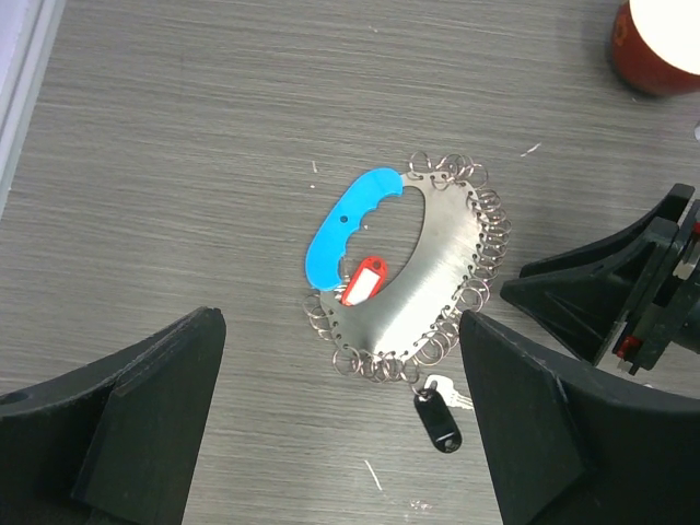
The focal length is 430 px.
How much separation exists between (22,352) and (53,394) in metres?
0.31

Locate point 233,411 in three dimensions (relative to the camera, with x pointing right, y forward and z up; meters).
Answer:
(-0.086, 0.314, -0.108)

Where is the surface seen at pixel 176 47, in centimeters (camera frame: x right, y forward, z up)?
(-15.4, 37.5, 19.2)

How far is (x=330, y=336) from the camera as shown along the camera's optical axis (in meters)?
0.33

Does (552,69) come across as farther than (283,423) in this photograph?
Yes

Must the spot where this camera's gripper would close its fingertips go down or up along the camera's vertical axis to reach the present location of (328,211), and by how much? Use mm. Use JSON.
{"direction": "up", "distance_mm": 61}

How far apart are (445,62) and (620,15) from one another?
0.14 metres

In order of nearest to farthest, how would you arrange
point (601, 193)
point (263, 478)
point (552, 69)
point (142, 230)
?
point (263, 478), point (142, 230), point (601, 193), point (552, 69)

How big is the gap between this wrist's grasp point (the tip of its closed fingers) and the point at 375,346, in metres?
0.18

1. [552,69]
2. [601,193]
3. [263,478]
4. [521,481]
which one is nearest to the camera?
[521,481]

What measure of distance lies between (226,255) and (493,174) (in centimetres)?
23.0

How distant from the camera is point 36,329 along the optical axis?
1.050ft

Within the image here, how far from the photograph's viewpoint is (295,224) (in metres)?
0.34

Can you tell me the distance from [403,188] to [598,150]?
6.96 inches

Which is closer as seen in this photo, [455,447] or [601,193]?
[455,447]

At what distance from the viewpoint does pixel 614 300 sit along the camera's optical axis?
0.26m

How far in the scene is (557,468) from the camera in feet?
0.27

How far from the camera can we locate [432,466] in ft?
1.02

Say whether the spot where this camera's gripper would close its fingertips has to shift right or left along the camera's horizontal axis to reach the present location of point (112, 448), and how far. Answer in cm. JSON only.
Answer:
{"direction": "left", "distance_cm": 4.0}

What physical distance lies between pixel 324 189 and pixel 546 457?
0.29m

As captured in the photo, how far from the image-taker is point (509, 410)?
105 mm

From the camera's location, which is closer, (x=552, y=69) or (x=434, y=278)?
(x=434, y=278)

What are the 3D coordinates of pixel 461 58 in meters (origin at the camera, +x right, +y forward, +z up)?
(0.099, 0.384, 0.186)

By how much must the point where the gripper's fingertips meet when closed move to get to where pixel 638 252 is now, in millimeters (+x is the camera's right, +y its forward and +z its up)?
(156, 77, 25)

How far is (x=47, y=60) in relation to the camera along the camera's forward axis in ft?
1.21

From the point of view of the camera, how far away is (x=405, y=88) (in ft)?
1.23

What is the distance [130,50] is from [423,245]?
1.004 ft
